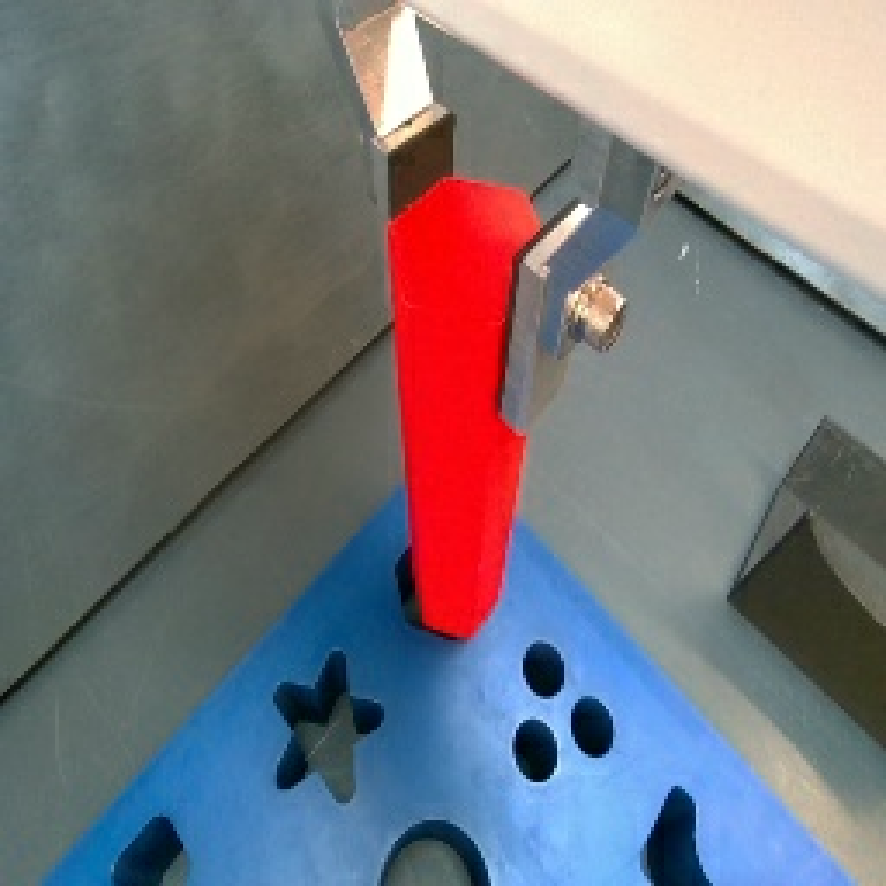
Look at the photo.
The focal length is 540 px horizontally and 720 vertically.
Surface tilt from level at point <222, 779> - 0°
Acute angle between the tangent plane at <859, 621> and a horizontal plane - 89°
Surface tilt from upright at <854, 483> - 42°
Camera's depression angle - 55°
